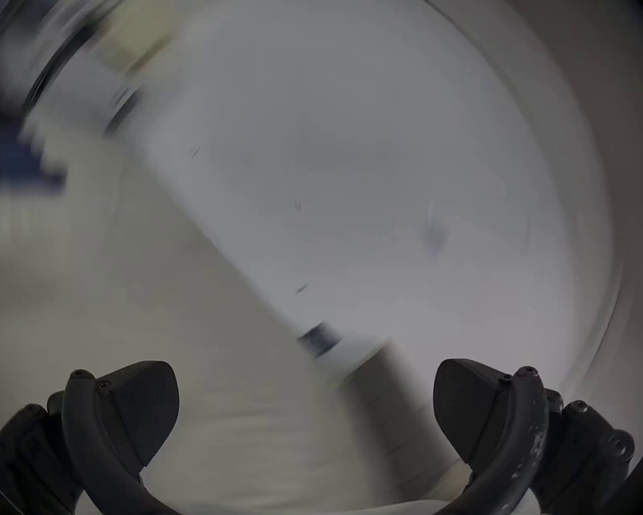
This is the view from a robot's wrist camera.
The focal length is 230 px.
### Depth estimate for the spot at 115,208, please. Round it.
Measured from the camera, the spot at 115,208 is 47 centimetres away.

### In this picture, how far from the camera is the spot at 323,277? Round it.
The distance between the lens and the spot at 323,277 is 127 centimetres.

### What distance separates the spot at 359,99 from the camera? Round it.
The camera is separated from the spot at 359,99 by 115 centimetres.

